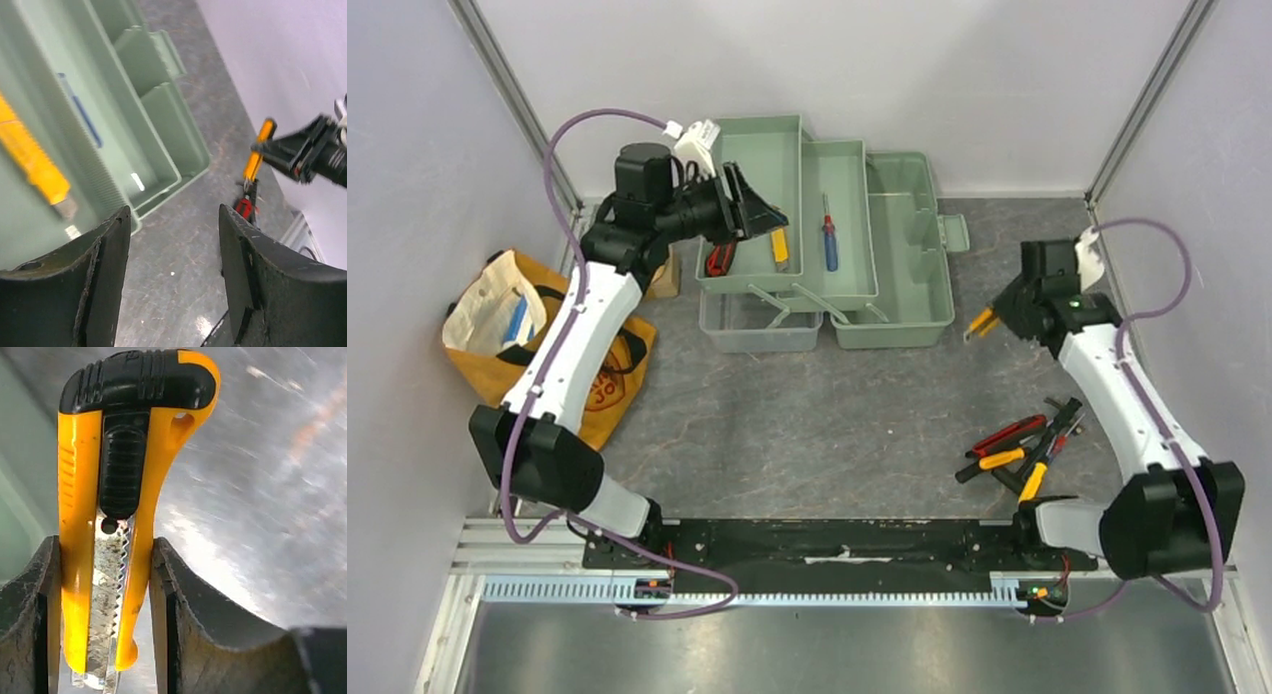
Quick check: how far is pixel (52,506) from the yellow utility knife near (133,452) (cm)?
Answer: Measured point to point, pixel (52,506) and the yellow utility knife near (133,452) are 14.1 cm apart.
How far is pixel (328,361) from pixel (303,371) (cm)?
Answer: The distance separating pixel (328,361) and pixel (303,371) is roughly 1.4 cm.
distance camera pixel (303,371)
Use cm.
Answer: The picture puts pixel (303,371) at a depth of 26.6 cm.
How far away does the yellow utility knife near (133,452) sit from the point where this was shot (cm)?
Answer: The estimated depth of the yellow utility knife near (133,452) from the camera is 10.7 cm.
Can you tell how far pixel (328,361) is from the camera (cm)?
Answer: From the viewpoint of this photo, pixel (328,361) is 26.1 cm away.
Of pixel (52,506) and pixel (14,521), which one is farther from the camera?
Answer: Ranking pixel (14,521) and pixel (52,506) by depth, the farther comes out as pixel (14,521).
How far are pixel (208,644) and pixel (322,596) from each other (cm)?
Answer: A string stretched from pixel (208,644) to pixel (322,596) would measure 25.2 cm.
